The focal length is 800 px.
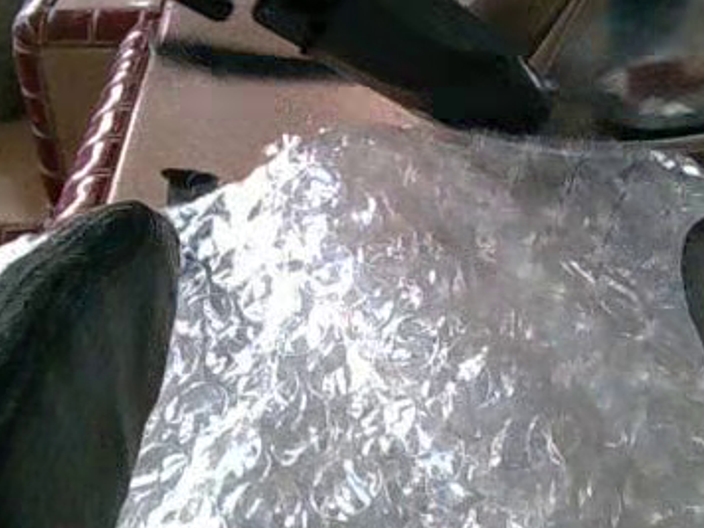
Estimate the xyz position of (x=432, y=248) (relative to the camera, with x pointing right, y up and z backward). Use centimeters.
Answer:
(1.6, 0.4, -15.8)

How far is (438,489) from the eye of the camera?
4.75 inches

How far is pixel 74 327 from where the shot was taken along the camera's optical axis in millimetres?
72

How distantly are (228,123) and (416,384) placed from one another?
151mm

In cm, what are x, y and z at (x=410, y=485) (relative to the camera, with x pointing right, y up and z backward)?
(0.9, -3.3, -12.2)

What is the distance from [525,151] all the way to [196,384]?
0.278ft

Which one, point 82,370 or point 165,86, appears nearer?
point 82,370

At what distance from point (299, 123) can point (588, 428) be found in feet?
0.534

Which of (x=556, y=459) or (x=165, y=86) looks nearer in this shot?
(x=556, y=459)

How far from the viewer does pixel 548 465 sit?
4.72 inches

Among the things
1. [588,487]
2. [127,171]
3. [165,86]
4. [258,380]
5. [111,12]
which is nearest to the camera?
[588,487]

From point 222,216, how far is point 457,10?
7.7cm

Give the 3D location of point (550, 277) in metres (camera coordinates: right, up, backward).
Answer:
(0.037, -0.002, -0.147)

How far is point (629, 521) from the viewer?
4.43 inches

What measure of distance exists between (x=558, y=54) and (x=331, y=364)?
0.165 metres

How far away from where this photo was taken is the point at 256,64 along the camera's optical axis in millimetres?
293

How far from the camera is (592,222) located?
0.157 meters

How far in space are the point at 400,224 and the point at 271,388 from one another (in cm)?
4.4

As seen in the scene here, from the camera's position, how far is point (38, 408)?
6.6 centimetres

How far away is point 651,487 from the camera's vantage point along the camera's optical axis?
11.5 centimetres

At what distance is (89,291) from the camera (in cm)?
7.6

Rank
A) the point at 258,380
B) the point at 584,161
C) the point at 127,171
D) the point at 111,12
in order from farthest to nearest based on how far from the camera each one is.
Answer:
the point at 111,12
the point at 127,171
the point at 584,161
the point at 258,380

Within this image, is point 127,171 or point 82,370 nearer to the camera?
point 82,370
